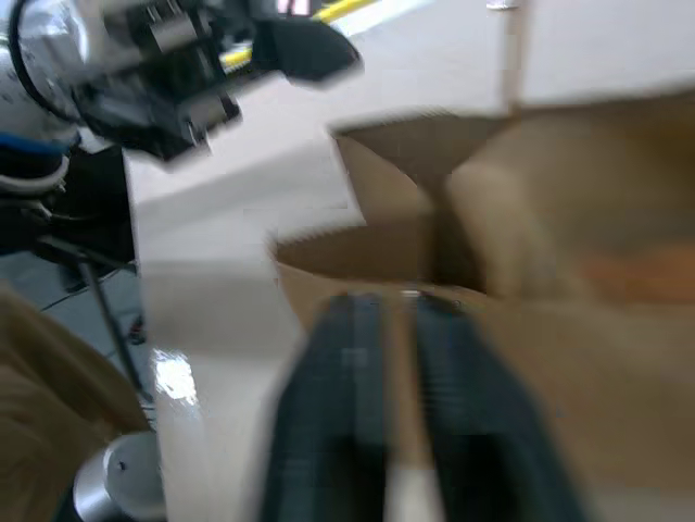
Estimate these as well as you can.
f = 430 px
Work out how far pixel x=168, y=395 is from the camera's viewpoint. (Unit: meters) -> 0.262 meters.
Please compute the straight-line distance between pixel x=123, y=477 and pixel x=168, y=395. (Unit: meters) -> 0.144 meters.
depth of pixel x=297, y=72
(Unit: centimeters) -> 21.2 centimeters.
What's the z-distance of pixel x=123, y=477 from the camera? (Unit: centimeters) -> 34.4 centimeters.
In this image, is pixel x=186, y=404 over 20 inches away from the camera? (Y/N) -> N.
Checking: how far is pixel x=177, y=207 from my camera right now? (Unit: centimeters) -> 41.2 centimeters.
